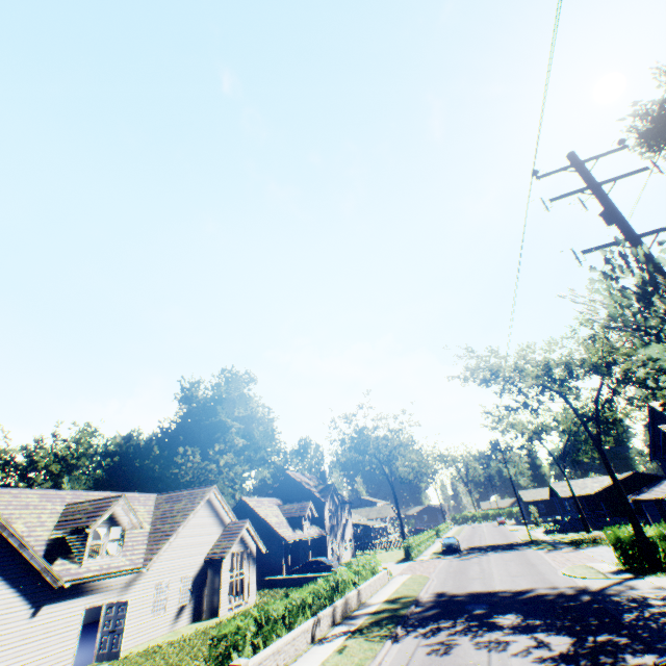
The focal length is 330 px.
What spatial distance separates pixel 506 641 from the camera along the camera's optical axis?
12.5 meters

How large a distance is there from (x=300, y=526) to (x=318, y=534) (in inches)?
131

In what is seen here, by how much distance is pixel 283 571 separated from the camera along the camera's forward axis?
3161 cm

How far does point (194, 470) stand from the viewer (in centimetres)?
5709

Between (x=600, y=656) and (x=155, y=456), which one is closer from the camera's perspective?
(x=600, y=656)

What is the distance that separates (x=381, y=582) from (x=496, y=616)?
11.7 m

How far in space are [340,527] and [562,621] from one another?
35.9 meters

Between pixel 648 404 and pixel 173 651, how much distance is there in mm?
40655

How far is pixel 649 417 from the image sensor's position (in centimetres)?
3152

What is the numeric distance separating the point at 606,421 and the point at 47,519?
3449 cm

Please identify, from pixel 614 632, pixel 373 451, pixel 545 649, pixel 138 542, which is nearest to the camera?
pixel 545 649

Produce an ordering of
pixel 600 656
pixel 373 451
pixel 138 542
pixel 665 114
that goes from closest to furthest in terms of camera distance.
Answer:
pixel 665 114, pixel 600 656, pixel 138 542, pixel 373 451

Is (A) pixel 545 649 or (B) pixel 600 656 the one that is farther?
(A) pixel 545 649

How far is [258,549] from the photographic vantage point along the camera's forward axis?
26469mm

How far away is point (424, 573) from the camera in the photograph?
27906mm

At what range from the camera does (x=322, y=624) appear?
15594 mm

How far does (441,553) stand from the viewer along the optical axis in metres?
39.5

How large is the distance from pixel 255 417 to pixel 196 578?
55348 millimetres

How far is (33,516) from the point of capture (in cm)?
1728

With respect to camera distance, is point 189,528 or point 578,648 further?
point 189,528

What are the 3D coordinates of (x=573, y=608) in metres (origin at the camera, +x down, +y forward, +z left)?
(12.63, 15.28, -11.06)

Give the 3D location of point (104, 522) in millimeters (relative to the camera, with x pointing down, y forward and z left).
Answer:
(10016, 17562, 12047)

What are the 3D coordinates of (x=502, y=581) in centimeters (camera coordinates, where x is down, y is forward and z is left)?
(1655, 2220, -1128)
